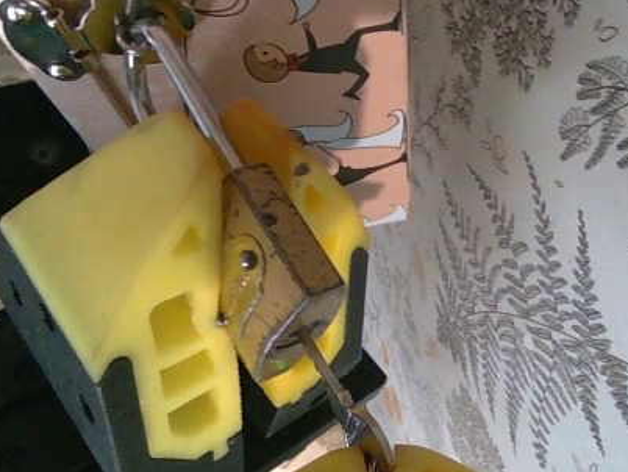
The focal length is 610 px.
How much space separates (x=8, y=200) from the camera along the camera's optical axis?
16.8 centimetres

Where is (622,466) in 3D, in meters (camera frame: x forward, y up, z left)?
(0.135, -0.054, -0.072)

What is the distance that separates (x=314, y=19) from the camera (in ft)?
0.429

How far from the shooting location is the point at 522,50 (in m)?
0.147

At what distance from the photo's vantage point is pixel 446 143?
218mm

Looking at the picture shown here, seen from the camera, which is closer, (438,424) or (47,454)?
(47,454)

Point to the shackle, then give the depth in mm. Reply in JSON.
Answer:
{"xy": [185, 69], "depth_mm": 110}

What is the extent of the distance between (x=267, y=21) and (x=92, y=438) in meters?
0.089

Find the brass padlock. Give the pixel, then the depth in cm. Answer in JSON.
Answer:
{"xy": [274, 285], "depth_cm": 9.4}

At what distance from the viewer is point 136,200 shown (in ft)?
0.318

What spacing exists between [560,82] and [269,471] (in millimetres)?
112

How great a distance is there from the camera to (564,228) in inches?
5.62

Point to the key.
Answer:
(333, 383)

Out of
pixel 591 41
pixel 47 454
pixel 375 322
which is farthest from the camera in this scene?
pixel 375 322

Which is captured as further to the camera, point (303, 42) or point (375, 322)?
point (375, 322)

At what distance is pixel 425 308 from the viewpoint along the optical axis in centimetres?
29.6

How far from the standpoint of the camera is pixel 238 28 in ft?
0.428

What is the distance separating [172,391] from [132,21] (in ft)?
0.230

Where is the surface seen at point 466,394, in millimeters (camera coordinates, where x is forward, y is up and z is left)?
(255, -68, -65)

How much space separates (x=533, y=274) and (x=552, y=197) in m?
0.028
